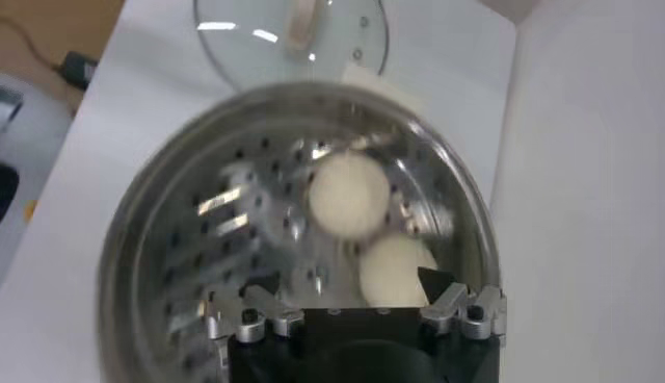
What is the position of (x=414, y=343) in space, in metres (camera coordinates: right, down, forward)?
(0.033, 0.061, 0.142)

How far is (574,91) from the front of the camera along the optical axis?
49.1 cm

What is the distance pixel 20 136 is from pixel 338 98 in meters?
0.854

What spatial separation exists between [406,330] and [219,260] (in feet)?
0.610

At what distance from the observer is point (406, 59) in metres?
0.545

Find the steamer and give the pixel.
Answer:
(145, 209)

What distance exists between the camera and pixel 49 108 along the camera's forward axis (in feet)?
2.679

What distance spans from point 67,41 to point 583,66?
134.4 centimetres

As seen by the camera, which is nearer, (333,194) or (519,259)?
(333,194)

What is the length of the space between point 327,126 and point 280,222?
0.321 ft

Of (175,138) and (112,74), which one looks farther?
(112,74)

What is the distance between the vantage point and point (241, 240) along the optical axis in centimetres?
29.3

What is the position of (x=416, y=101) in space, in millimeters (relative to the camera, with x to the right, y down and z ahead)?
(75, -89, 315)

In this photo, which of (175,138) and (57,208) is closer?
(175,138)

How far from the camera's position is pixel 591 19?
49.7 centimetres

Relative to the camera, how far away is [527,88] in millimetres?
576

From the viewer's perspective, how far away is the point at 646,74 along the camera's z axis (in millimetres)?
407

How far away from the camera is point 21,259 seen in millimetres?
371
